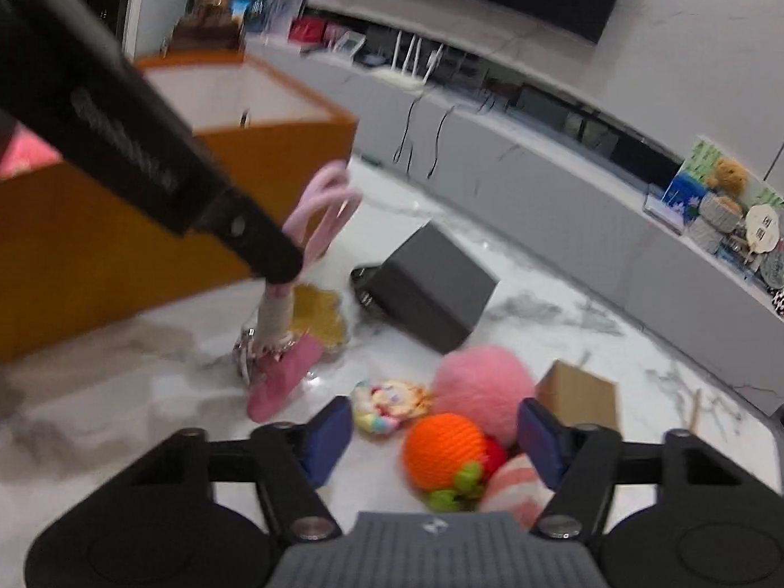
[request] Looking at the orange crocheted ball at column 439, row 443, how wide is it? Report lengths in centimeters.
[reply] 4.2 centimeters.
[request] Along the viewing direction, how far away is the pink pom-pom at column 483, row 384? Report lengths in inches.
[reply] 8.6 inches.
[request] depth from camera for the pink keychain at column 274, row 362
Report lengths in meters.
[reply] 0.200 meters.
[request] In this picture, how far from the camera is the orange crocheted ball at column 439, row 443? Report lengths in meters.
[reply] 0.196 meters.
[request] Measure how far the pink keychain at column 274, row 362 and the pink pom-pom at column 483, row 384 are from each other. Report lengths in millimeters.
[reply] 108 millimeters.
